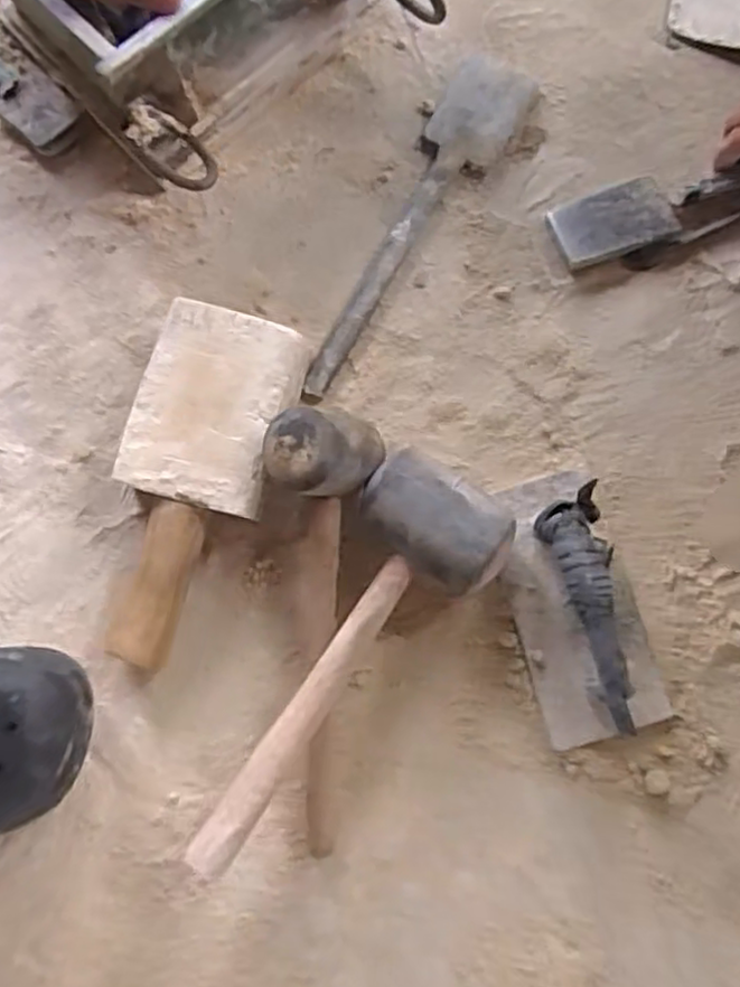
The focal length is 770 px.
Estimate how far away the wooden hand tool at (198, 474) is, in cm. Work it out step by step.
Opposite edges: (245, 312), (126, 664)
Physical size across the line of sight: about 26.8 cm
Size in pixels = sqrt((245 - 126)^2 + (664 - 312)^2) = 372 px
Distance = focal length * physical size / size in pixels = 770 * 26.8 / 372 = 55.5 cm
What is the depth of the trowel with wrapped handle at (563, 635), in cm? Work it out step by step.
Opposite edges: (529, 480), (615, 737)
Physical size across the line of sight: about 18.4 cm
Size in pixels = sqrt((615 - 529)^2 + (737 - 480)^2) = 271 px
Distance = focal length * physical size / size in pixels = 770 * 18.4 / 271 = 52.3 cm
